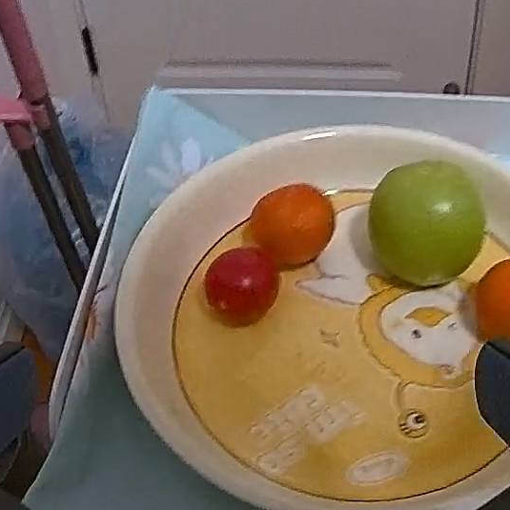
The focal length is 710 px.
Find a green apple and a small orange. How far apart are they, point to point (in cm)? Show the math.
Green apple: at (426, 220), depth ≈ 28.9 cm
Small orange: at (294, 216), depth ≈ 30.8 cm
Gap in the image plane ≈ 5.4 cm
Depth gap = 30.8 - 28.9 = 1.9 cm
Straight-line distance = sqrt(gap in the image plane^2 + depth gap^2) = sqrt(5.4^2 + 1.9^2) = 5.7 cm
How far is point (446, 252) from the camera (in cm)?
29.1
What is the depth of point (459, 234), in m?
0.290
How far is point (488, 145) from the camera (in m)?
0.370
